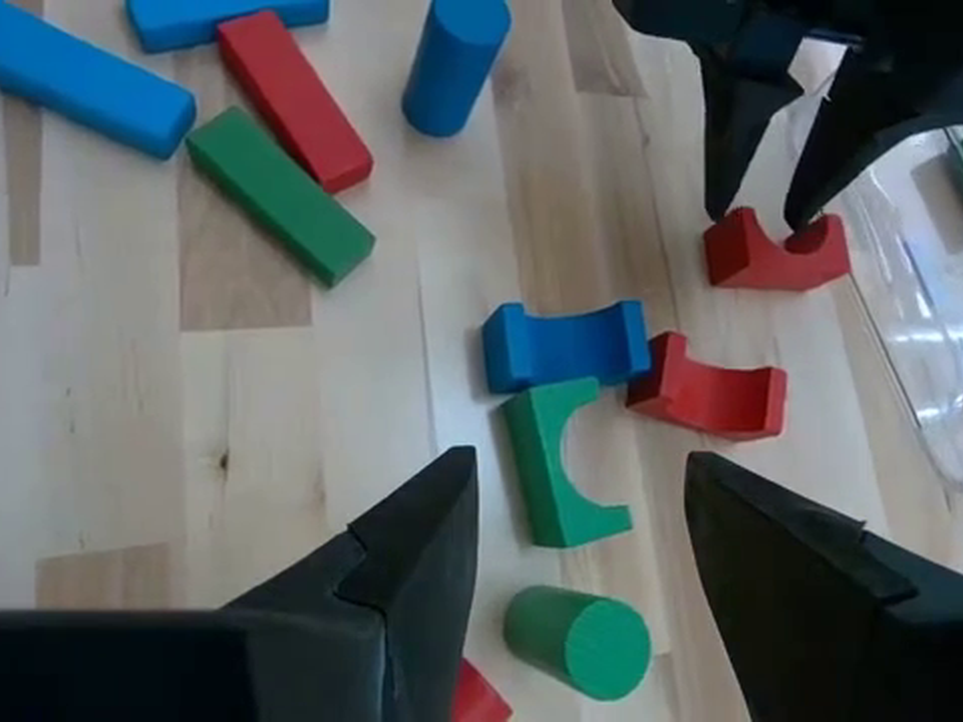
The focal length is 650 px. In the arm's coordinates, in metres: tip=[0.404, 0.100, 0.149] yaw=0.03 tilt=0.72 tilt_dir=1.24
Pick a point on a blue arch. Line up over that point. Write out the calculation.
Blue arch: at (564, 343)
Spot straight below the gripper: (441, 526)
Error right in the image ≈ 0.046 m
Error up in the image ≈ 0.075 m
Image right, in the arm's axes = (cos(yaw), sin(yaw)) = (cos(0.03), sin(0.03)) = (1.000, 0.030)
Image up, in the arm's axes = (-sin(yaw), cos(yaw)) = (-0.030, 1.000)
Move = error right × image right + error up × image up = 0.046 × (1.000, 0.030) + 0.075 × (-0.030, 1.000) = (0.044, 0.076) m
New position = tip + move = (0.404, 0.100) + (0.044, 0.076) = (0.448, 0.176) m
Distance to move = √(0.044² + 0.076²) = 0.088 m
Lined up before the move (within 0.02 m)? 0.088 ≥ 0.02, so no
